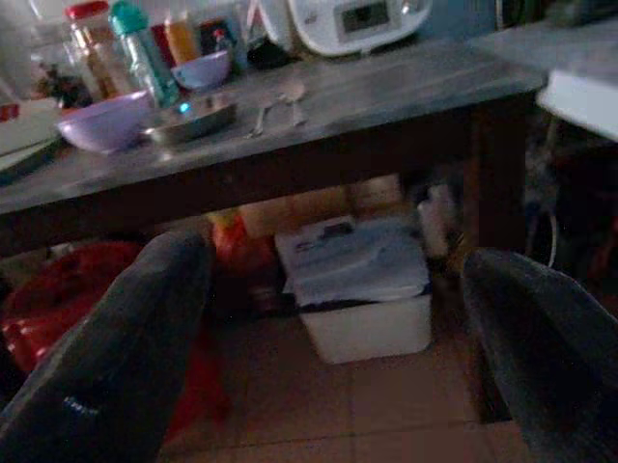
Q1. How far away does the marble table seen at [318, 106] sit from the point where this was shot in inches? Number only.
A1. 21.2

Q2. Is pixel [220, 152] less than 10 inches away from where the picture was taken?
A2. no

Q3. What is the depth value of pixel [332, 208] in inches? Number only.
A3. 42.2

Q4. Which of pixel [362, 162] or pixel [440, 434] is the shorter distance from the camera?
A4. pixel [362, 162]

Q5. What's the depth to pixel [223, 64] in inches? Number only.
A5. 36.9

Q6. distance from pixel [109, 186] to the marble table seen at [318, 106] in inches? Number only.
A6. 11.8

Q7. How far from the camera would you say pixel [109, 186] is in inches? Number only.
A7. 20.6

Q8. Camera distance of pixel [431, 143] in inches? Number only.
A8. 19.2

